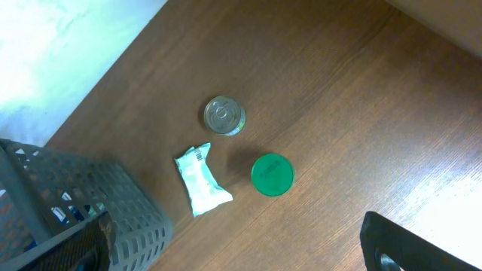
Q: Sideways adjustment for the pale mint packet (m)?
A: My estimate is 0.059m left.
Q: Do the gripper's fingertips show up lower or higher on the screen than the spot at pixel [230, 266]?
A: In the photo, the gripper's fingertips appear higher than the spot at pixel [230, 266].
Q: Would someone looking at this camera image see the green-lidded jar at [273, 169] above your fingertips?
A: Yes.
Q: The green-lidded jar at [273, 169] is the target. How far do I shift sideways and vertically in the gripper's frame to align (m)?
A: It's 0.052m right and 0.133m down.
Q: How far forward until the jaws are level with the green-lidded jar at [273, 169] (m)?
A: Roughly 0.248m.
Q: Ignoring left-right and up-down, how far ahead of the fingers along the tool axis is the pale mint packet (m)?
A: Around 0.293m forward.
